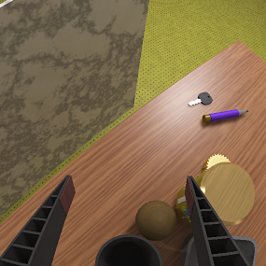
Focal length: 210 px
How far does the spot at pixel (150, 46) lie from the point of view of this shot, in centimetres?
160.5 cm.

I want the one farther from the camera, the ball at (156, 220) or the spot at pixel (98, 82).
The spot at pixel (98, 82).

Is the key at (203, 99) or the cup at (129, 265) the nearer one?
The cup.

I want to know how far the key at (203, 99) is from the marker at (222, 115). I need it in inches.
2.0 in.

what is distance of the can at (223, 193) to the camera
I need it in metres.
0.204 m.

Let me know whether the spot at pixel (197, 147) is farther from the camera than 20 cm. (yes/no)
Yes.

